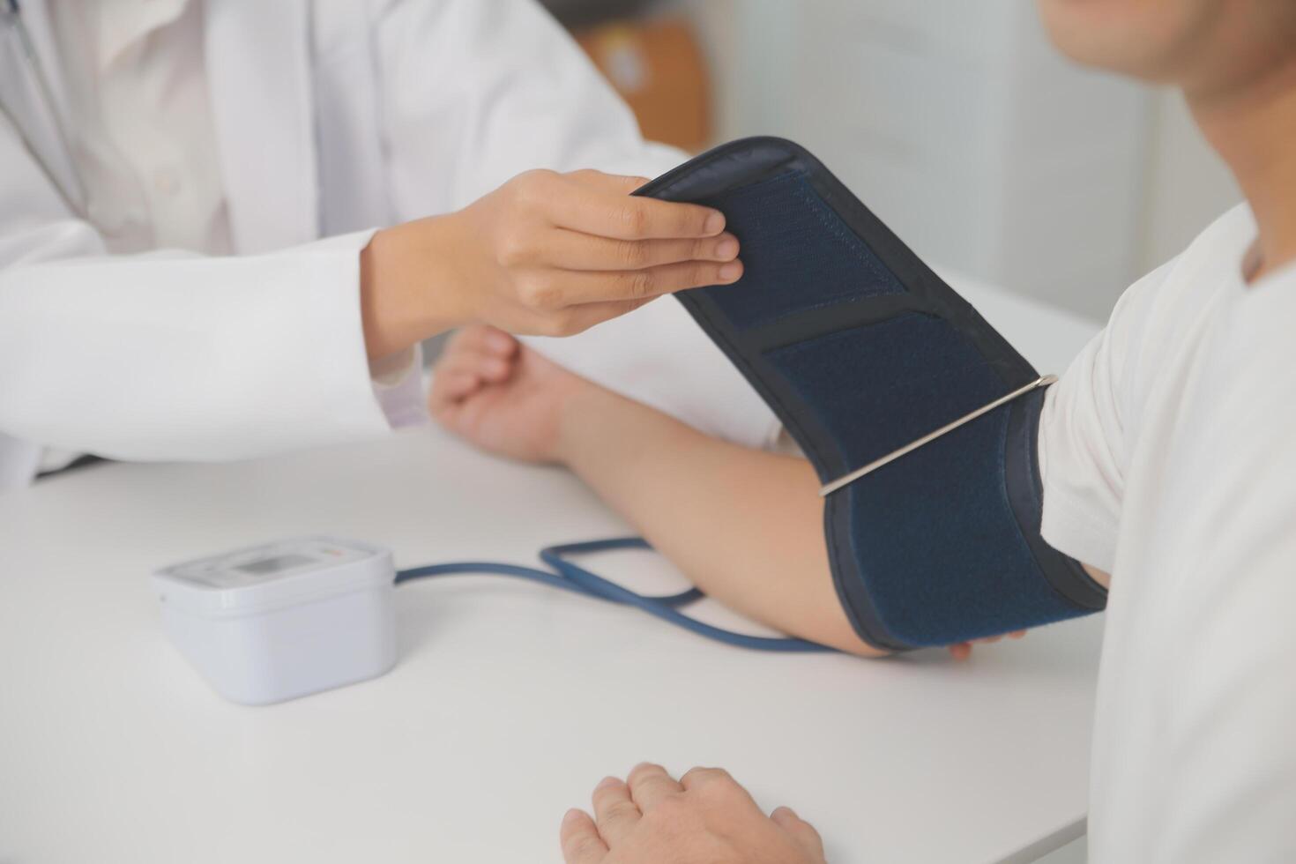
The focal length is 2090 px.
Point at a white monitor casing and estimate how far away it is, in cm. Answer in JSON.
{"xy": [283, 617], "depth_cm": 107.2}
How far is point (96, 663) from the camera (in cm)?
111.9
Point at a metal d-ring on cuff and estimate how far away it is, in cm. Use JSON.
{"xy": [934, 436], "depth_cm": 109.6}
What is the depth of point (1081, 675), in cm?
111.3
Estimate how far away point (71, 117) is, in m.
1.37
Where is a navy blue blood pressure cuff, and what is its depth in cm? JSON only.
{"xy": [882, 402], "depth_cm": 110.3}
